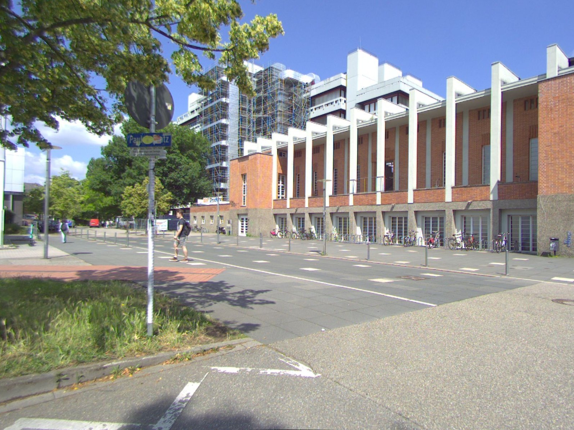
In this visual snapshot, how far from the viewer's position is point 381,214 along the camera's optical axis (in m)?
28.9

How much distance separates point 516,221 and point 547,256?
539 centimetres

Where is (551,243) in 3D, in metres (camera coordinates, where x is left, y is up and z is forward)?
(-13.54, -1.40, 17.69)

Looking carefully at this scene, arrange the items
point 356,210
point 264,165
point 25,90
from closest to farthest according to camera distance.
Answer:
point 25,90 < point 356,210 < point 264,165

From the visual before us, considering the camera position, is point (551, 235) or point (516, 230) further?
point (516, 230)

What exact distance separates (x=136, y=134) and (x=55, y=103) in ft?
7.32

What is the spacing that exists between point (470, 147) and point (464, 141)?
2.16ft

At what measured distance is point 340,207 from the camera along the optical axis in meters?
32.0

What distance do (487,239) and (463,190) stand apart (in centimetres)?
345

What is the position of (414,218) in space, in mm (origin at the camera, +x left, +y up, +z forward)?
(-9714, -260, 26665)

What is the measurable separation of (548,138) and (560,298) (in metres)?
14.3

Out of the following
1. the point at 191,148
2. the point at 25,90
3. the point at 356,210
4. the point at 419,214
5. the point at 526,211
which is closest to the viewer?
the point at 25,90

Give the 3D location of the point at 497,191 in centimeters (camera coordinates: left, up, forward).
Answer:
(-1320, 143, 2184)

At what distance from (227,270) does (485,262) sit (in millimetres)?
10682

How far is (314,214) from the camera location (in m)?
35.8

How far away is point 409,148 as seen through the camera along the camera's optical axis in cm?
2673

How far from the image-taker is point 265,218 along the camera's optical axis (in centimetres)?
3982

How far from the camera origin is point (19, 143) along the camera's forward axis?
4.85 metres

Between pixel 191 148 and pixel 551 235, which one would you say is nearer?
pixel 551 235

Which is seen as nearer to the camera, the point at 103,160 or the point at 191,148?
the point at 103,160

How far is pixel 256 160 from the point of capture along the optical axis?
39.2 metres

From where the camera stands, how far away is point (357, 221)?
1225 inches

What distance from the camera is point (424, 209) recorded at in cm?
2617
